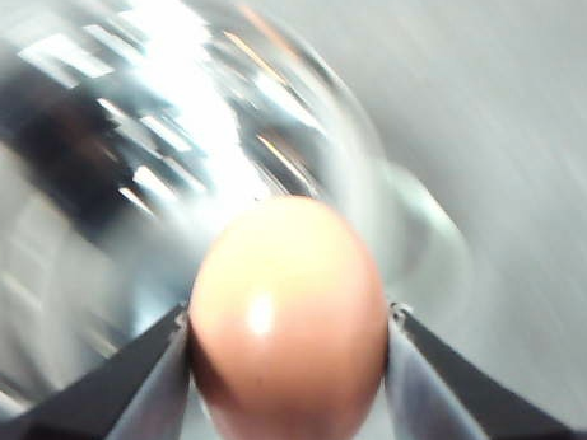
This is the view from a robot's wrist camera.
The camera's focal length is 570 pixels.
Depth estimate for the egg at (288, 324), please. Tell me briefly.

Estimated at 10.5 cm.

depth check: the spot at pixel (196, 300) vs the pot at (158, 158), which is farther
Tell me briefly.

Probably the pot at (158, 158).

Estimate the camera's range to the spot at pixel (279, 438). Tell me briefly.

Around 10.8 cm.

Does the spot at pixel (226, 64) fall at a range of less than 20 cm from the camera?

no

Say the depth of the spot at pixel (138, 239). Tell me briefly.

The spot at pixel (138, 239) sits about 35.6 cm away.

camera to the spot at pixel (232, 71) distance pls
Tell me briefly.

I'd say 29.7 cm.

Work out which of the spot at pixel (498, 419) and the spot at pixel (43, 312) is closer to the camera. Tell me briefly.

The spot at pixel (498, 419) is closer.

